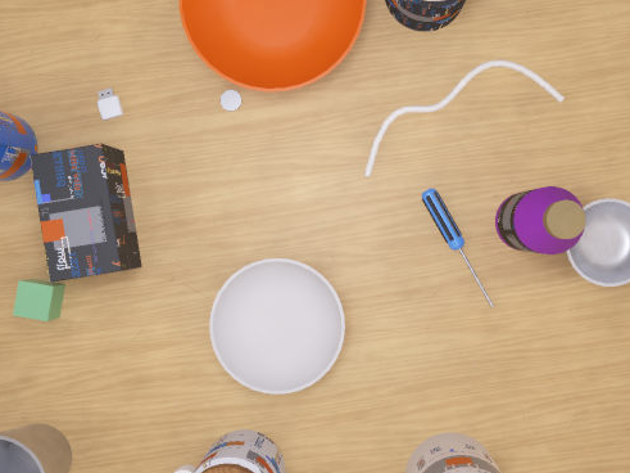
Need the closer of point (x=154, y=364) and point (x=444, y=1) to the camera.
The closer one is point (x=444, y=1).
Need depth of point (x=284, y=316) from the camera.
It's 0.808m away.
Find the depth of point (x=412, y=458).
Close to 0.794m.
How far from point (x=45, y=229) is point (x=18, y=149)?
It comes to 0.082m.
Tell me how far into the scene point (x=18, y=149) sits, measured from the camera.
That's 0.772m.
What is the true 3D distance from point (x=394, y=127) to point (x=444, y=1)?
The distance is about 0.141m.
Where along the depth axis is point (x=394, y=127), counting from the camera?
0.806m, roughly.
